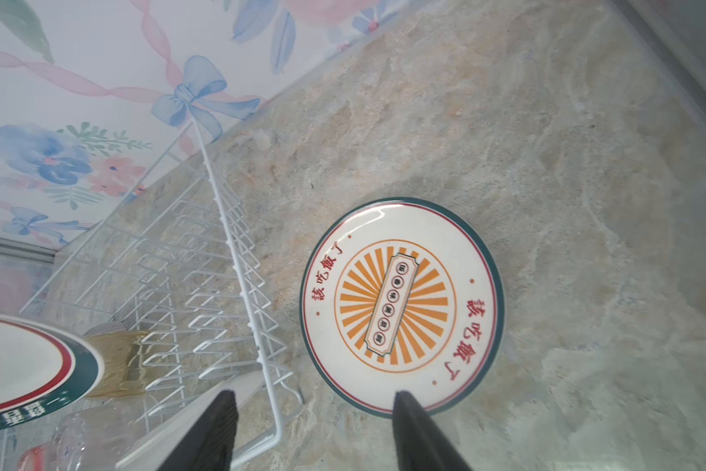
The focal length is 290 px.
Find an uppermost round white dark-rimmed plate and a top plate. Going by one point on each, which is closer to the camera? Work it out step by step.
Uppermost round white dark-rimmed plate: pixel (10, 368), depth ≈ 20.3 cm
Top plate: pixel (402, 299), depth ≈ 26.1 cm
Compare the depths: 20.3 < 26.1
Closer: uppermost round white dark-rimmed plate
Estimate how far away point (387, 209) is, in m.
0.286
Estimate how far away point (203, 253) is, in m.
0.434
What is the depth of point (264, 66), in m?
0.434
